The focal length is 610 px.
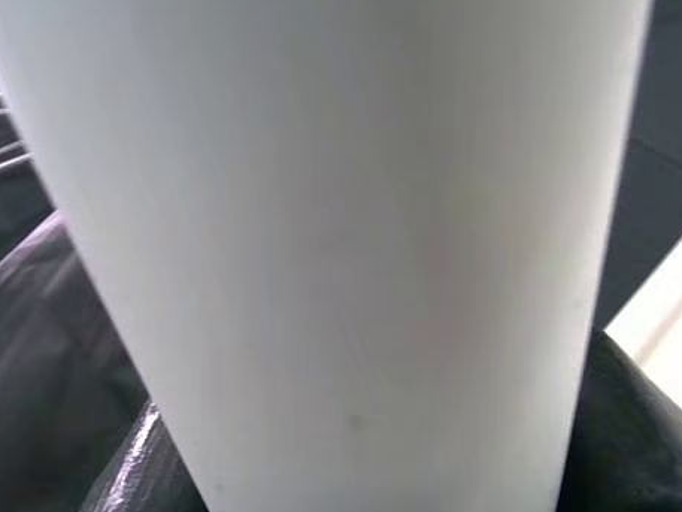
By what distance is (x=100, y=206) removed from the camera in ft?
0.171

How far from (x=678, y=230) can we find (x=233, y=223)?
0.750ft

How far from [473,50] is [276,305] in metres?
0.025

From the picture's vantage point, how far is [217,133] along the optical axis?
0.146 feet

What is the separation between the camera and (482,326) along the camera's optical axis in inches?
2.10

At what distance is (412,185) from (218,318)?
21 mm

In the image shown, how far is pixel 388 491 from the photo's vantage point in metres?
0.052

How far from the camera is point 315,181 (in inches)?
1.80

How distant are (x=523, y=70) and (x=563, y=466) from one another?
3.9 centimetres

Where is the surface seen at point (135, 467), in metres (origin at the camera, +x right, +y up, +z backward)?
(-0.021, -0.022, -0.060)

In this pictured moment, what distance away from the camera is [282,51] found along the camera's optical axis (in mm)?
42

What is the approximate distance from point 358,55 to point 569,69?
1.7 centimetres

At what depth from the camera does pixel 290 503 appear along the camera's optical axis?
0.174 ft

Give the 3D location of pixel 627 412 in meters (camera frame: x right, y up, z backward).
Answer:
(0.029, -0.016, -0.061)

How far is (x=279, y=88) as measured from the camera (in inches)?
1.68

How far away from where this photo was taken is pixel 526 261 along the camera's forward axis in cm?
5.3

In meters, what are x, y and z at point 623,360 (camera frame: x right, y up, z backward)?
(0.031, -0.012, -0.068)
